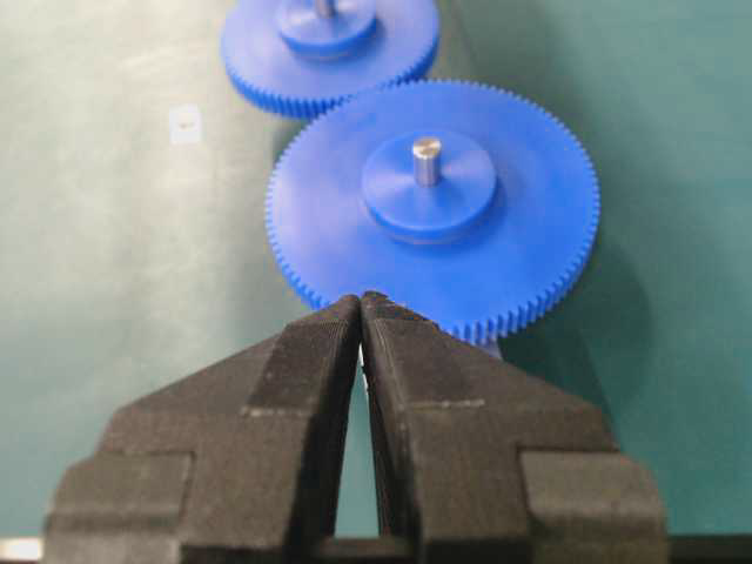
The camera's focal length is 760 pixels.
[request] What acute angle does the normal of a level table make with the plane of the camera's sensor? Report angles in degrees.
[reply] 55
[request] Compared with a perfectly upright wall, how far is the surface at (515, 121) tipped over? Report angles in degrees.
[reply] 88
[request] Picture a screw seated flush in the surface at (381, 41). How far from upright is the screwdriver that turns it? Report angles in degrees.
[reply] 5
